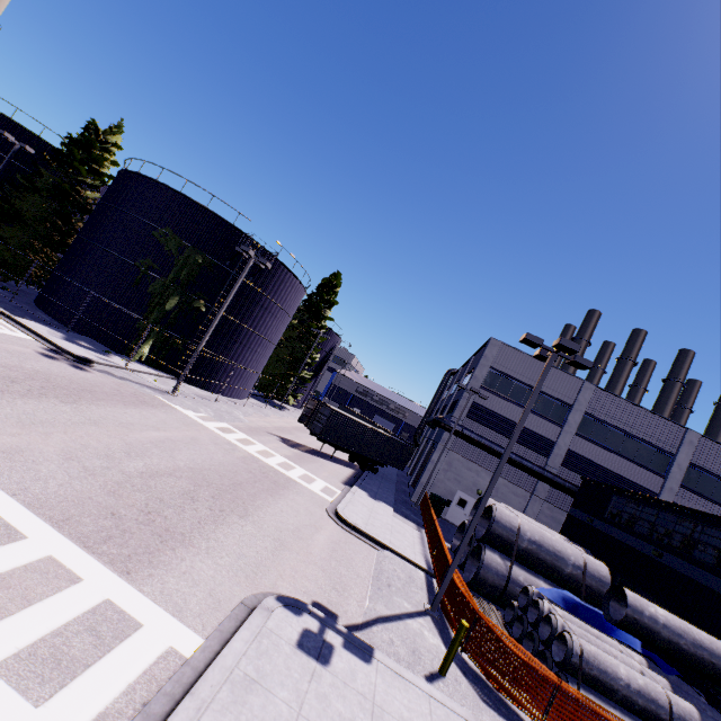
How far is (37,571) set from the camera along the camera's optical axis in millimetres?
6145

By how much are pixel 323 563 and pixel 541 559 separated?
10.8 m

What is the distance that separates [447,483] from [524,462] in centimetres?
608

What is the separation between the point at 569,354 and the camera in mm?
12336

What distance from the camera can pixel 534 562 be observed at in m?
16.5

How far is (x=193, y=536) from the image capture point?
30.8 ft

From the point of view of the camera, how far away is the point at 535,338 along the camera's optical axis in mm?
12828

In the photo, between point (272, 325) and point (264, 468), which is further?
point (272, 325)

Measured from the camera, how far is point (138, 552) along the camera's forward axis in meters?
7.81

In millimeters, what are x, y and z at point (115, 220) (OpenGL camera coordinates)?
(-17842, 10213, -26250)

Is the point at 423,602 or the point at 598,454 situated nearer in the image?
the point at 423,602

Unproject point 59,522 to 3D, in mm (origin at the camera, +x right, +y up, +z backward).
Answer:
(-6253, -3355, -7480)

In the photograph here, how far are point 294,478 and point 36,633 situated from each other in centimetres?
1404

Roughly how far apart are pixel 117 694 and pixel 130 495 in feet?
18.5

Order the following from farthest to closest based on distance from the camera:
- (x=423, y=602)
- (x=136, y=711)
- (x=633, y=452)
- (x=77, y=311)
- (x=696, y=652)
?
(x=633, y=452) → (x=77, y=311) → (x=423, y=602) → (x=696, y=652) → (x=136, y=711)

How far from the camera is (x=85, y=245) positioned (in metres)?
26.6

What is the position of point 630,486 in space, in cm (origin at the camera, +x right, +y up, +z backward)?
(2065, -961, -2759)

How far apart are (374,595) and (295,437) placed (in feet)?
65.3

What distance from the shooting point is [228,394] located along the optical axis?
1227 inches

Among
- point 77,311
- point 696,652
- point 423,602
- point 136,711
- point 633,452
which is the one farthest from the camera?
point 633,452

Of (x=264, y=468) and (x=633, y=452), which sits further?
(x=633, y=452)

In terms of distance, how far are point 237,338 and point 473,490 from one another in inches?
894

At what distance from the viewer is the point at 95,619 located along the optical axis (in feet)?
19.2
